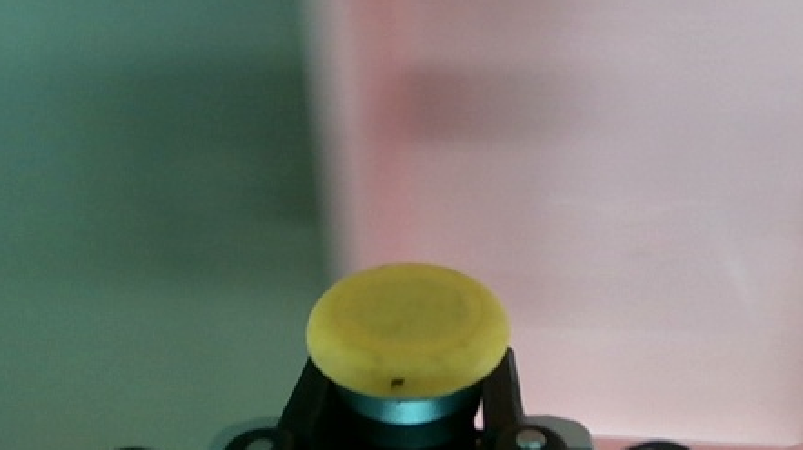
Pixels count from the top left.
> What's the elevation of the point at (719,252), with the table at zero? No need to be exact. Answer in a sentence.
It's 0 centimeters up.
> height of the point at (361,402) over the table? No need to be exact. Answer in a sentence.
It's 22 centimeters up.
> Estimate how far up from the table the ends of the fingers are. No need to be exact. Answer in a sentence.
The drop is 18 centimeters.
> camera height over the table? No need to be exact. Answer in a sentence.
The camera is at 31 centimeters.
